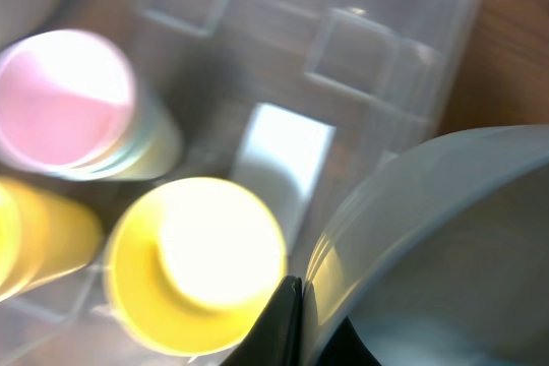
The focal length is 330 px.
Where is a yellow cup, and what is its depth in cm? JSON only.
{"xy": [196, 250], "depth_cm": 28.6}
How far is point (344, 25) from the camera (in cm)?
32.3
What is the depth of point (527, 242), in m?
0.117
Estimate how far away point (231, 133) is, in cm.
30.2
